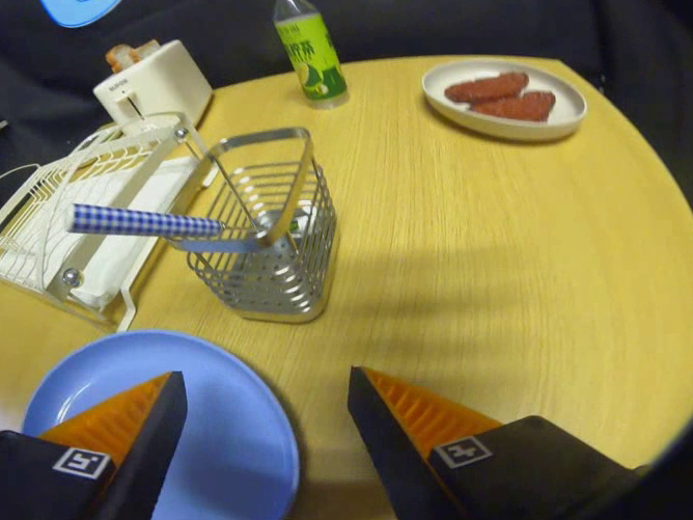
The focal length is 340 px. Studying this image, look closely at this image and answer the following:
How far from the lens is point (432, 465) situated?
0.074m

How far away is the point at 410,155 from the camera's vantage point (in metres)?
0.304

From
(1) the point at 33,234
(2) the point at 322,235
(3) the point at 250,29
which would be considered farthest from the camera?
(3) the point at 250,29

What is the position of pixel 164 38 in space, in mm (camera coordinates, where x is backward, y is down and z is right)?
(-509, -560, -363)

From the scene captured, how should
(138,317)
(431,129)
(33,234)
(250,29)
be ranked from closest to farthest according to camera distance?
(138,317), (431,129), (33,234), (250,29)

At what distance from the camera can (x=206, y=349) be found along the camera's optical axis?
18.7cm

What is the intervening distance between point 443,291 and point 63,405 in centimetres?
29.0

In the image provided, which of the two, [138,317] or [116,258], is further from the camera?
[116,258]

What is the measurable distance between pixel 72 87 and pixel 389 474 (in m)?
1.091

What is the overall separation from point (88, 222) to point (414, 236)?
0.675 feet

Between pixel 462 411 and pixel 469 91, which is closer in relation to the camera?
pixel 462 411

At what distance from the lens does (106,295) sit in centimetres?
25.0

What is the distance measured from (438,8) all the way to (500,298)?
62.6 cm

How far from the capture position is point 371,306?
0.216 m

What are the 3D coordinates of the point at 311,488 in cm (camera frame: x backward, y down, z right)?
(-14.4, 14.2, -0.9)

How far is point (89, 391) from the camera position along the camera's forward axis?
18.1 centimetres

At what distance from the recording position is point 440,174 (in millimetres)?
279

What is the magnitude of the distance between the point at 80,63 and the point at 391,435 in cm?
102.5

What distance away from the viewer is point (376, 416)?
117 millimetres

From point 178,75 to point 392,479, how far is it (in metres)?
0.591

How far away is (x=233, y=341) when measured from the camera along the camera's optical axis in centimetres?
21.7

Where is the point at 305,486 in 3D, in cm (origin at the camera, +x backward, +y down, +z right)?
(-14.5, 14.2, -1.2)

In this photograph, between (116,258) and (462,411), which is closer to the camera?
(462,411)
